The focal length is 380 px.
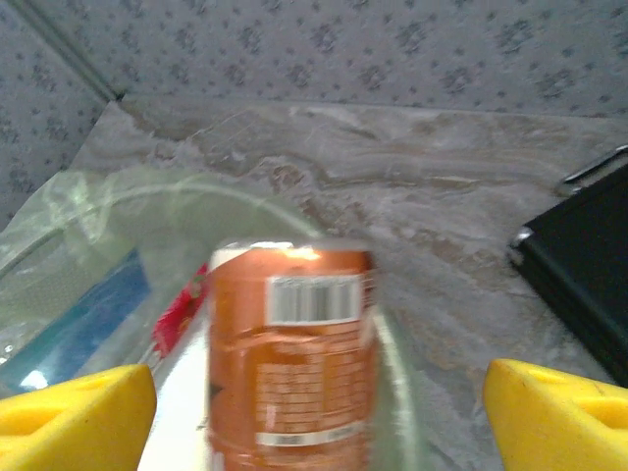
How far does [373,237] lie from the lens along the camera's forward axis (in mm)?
476

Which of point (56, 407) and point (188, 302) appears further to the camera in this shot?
point (188, 302)

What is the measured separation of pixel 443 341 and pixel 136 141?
0.59 meters

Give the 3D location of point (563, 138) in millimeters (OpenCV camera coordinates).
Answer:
(307, -120, 470)

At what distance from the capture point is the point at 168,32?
589 mm

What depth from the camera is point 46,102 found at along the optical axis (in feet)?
2.21

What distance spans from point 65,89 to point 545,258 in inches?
32.01

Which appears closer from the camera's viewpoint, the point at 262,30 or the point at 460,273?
the point at 460,273

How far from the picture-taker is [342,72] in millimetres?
554

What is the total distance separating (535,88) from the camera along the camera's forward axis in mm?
480

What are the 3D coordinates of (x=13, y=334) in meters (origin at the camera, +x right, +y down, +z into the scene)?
(-0.170, 0.055, 0.213)

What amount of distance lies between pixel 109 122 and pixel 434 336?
26.81 inches

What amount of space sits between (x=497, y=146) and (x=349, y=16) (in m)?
0.25

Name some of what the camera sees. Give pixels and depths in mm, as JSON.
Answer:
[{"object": "orange-labelled bottle", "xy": [294, 363], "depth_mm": 117}]

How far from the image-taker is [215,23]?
54.5cm

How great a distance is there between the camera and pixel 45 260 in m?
0.22

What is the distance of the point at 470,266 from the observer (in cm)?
43.1

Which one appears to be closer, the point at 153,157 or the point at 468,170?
the point at 468,170
